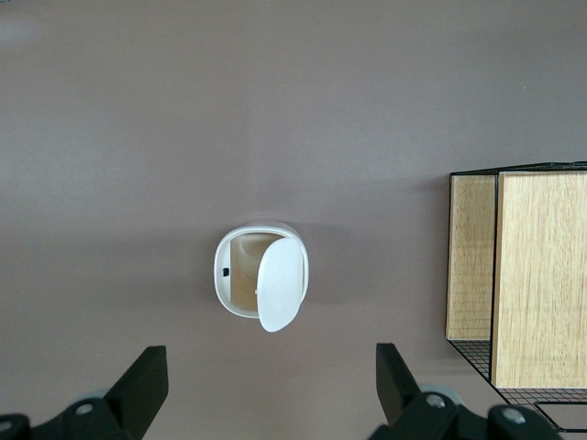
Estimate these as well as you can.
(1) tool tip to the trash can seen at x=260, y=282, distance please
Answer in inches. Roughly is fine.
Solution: About 11 inches straight-line.
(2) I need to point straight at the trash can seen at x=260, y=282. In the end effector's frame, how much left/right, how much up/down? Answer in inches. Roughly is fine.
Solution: Go 1 inch to the left and 2 inches down.
